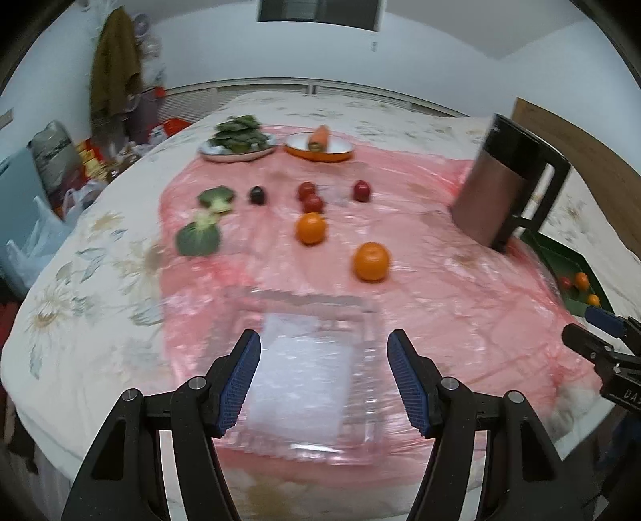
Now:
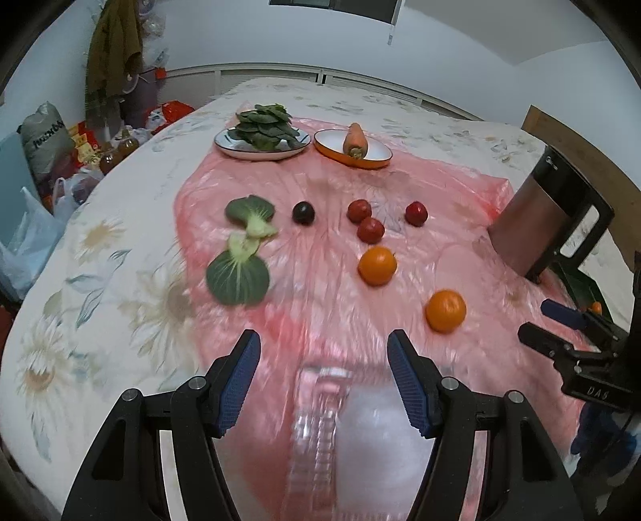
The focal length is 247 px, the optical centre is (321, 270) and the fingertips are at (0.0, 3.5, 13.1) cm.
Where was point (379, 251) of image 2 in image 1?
[310, 216]
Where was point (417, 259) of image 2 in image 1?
[352, 224]
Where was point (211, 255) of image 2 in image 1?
[181, 226]
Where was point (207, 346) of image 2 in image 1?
[168, 283]
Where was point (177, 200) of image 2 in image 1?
[163, 194]
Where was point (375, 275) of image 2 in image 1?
[307, 235]
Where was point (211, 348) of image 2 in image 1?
[171, 284]
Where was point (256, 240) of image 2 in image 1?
[216, 215]
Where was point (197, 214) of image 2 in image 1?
[176, 201]
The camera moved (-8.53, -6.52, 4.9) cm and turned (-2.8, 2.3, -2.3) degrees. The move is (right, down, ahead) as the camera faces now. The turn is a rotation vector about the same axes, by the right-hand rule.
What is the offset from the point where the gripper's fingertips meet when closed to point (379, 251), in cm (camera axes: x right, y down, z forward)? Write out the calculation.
Same point in image 1: (310, 216)
Lens distortion: small
Without the rotation = (310, 216) rotated by (2.8, -2.3, 2.3) degrees = (302, 202)
Shift in x = 302 − 379 = -77 px
Pixels from centre = 302 − 321 = -19 px
Depth = (focal length × move right − pixels from centre × move ahead) / shift = (247 × (-8.53) − (-19) × 4.9) / (-77) = (-2106.91 − (-93.1)) / (-77) = -2013.81 / (-77) = 26.2 cm
Right of the camera ≈ 6.3 cm
Down from the camera ≈ -2.1 cm
From the fingertips = (right, down, depth) − fingertips = (6.3, -2.1, 26.2) − (0.0, 3.5, 13.1) = (6.3, -5.6, 13.1) cm
Between the fingers? no
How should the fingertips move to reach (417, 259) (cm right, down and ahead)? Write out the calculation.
Same point in image 1: (352, 224)
Lens distortion: small
Without the rotation = (352, 224) rotated by (2.8, -2.3, 2.3) degrees = (344, 213)
Shift in x = 344 − 417 = -73 px
Pixels from centre = 344 − 321 = 23 px
Depth = (focal length × move right − pixels from centre × move ahead) / shift = (247 × (-8.53) − 23 × 4.9) / (-73) = (-2106.91 − 112.7) / (-73) = -2219.61 / (-73) = 30.4 cm
Right of the camera ≈ 12.4 cm
Down from the camera ≈ -1.4 cm
From the fingertips = (right, down, depth) − fingertips = (12.4, -1.4, 30.4) − (0.0, 3.5, 13.1) = (12.4, -4.9, 17.3) cm
Between the fingers? no
